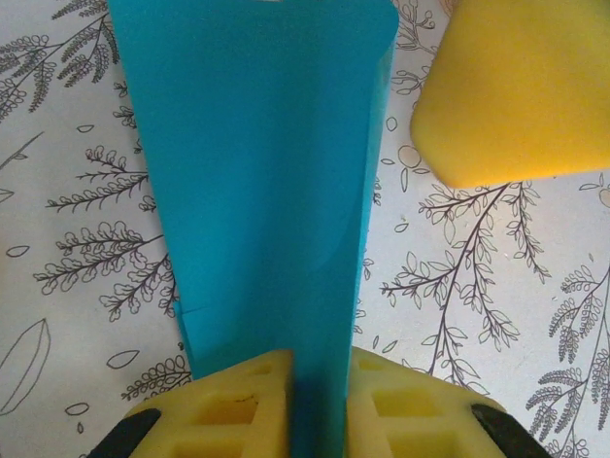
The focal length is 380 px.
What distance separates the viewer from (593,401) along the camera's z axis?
11.8 centimetres

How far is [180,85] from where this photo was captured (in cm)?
11.6

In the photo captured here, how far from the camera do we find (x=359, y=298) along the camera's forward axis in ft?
0.362

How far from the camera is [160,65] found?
11.6cm

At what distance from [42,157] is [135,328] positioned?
5.3 centimetres

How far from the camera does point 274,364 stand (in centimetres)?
8.1

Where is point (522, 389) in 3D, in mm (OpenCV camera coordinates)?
(66, 49, 113)

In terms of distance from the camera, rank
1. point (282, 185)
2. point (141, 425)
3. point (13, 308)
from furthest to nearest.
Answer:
point (282, 185)
point (13, 308)
point (141, 425)

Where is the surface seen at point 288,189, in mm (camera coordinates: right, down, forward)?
(-5, -12, 112)

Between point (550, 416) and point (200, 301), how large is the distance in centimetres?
10.9

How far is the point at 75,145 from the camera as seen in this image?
0.104 metres

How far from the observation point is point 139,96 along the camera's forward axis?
11.1cm

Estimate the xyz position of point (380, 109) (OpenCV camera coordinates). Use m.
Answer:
(0.027, -0.043, 0.134)

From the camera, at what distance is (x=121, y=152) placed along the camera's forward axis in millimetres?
107

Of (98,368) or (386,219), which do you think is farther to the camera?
(386,219)

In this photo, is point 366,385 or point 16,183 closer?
point 366,385

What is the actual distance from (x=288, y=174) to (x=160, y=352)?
60mm

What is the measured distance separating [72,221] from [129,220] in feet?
0.045

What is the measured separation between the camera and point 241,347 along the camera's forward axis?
0.311 ft

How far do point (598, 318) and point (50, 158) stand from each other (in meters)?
0.181

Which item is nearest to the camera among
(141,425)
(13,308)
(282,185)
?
(141,425)

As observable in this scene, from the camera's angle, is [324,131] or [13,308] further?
[324,131]

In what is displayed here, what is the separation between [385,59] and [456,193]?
0.058 meters
